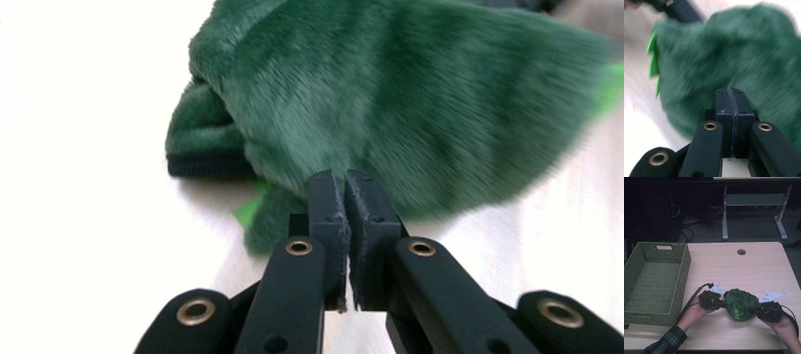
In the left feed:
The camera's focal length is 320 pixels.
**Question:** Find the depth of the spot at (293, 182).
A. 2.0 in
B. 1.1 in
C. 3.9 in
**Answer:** C

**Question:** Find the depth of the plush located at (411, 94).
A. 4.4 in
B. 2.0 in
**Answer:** A

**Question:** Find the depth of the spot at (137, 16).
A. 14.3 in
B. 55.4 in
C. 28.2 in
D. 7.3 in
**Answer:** D

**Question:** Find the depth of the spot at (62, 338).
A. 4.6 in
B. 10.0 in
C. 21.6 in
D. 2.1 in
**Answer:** A

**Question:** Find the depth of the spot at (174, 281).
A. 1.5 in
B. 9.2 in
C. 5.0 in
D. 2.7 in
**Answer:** C

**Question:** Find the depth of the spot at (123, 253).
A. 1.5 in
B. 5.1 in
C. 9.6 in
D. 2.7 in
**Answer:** B

